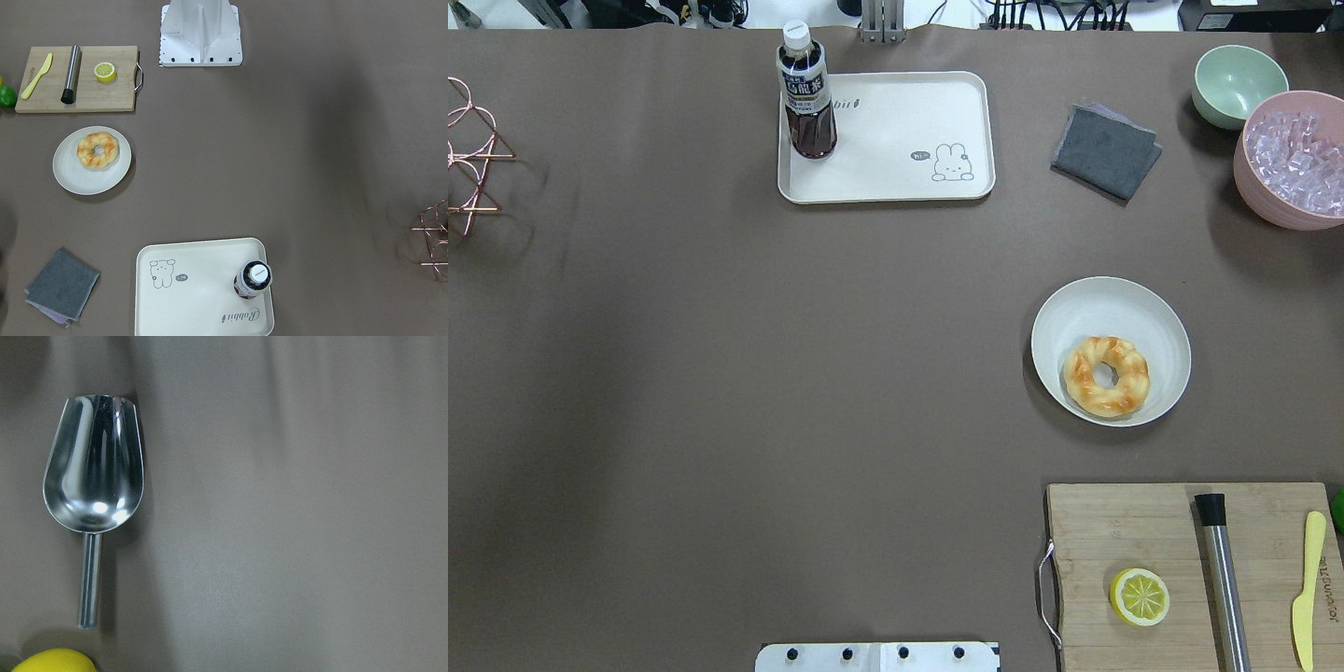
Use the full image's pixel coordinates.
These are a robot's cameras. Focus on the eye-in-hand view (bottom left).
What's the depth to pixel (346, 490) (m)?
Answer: 0.382 m
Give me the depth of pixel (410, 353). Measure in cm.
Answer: 37.1 cm
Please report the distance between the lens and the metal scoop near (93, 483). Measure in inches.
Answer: 13.0 in
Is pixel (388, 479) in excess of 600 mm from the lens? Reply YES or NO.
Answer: NO
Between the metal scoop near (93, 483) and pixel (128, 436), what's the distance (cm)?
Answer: 6.1 cm
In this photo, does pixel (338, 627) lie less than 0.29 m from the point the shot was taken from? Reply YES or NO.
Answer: NO
